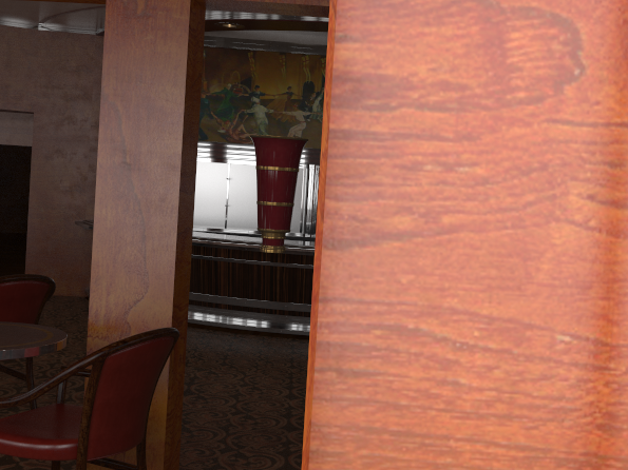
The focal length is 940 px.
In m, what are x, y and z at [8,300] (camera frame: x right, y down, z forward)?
(-1.45, 0.31, 4.64)

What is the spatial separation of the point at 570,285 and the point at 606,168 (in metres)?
0.17

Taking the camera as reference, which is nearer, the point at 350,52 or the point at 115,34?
the point at 350,52

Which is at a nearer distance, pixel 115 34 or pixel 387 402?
pixel 387 402

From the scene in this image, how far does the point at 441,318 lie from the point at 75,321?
10.1 metres

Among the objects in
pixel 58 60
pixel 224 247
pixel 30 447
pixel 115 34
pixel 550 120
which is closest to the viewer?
pixel 550 120

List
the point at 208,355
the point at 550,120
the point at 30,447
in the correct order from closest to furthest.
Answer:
the point at 550,120, the point at 30,447, the point at 208,355

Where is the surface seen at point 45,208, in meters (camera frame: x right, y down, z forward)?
(-3.59, -0.37, 13.00)

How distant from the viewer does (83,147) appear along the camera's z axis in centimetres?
1296

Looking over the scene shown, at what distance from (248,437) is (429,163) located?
3.85m

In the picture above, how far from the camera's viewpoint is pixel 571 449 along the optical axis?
1.31 meters

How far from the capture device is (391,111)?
4.23 ft

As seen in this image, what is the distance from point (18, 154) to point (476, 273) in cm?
2512

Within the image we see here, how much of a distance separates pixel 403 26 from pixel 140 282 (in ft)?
8.99

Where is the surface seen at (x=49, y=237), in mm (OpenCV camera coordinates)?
(-3551, 29, 13025)

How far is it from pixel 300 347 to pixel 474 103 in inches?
346

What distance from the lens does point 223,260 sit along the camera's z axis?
35.5ft

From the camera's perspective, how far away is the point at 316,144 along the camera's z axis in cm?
1328

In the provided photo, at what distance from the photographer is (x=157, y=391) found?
387cm

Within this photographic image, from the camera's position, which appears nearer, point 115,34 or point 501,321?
point 501,321

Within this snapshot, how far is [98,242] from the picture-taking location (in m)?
3.87

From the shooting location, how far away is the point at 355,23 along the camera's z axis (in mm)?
1285

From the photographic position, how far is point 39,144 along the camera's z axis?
12952mm
